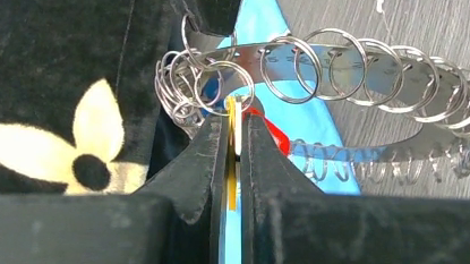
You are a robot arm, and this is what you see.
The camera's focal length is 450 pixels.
- What's the along-axis gap between the gripper tips and the blue cloth at <307, 120>? A rough figure will do.
- 130 mm.
- In which direction and by how much should the end effector translate sideways to align with the blue cloth at <307, 120>? A rough figure will do.
- 62 mm to the right.
